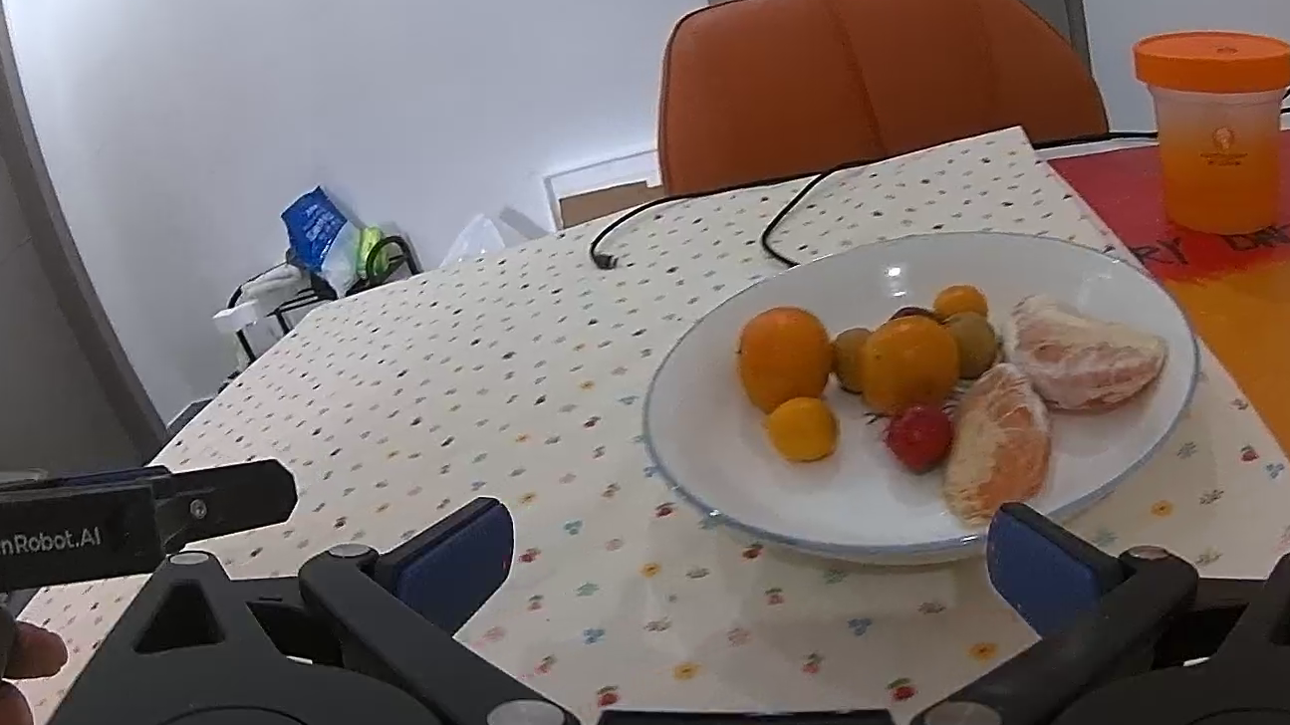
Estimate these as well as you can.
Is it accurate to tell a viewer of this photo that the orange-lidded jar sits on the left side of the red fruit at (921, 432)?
no
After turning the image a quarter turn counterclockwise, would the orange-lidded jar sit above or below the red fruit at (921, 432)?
above
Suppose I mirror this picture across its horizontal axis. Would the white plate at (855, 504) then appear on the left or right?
right
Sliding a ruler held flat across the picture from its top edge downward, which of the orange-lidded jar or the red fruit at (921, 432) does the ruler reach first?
the orange-lidded jar
